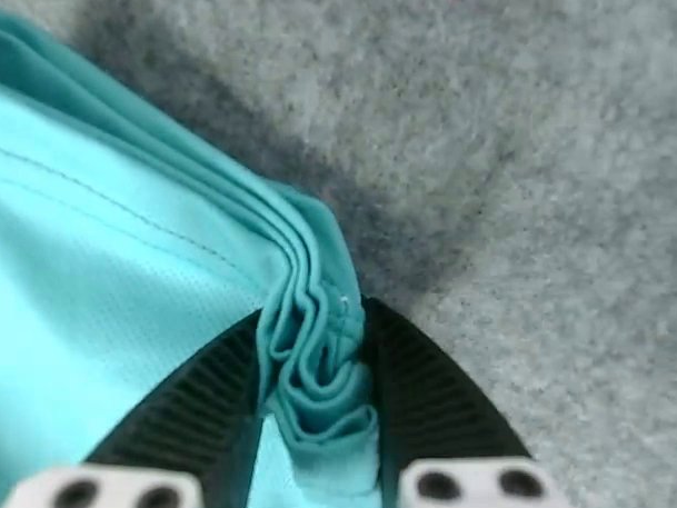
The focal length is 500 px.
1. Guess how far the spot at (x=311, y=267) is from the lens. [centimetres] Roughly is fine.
Roughly 11 centimetres from the viewpoint.
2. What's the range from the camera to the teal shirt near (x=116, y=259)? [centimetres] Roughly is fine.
Roughly 11 centimetres.
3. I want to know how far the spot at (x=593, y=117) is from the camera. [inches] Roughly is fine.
That's 4 inches.
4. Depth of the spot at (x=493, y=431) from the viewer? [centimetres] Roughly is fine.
Somewhere near 8 centimetres.
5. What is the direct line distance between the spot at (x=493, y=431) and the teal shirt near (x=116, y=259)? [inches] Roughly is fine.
Roughly 3 inches in a straight line.
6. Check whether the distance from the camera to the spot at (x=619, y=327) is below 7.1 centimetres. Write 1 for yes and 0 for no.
0
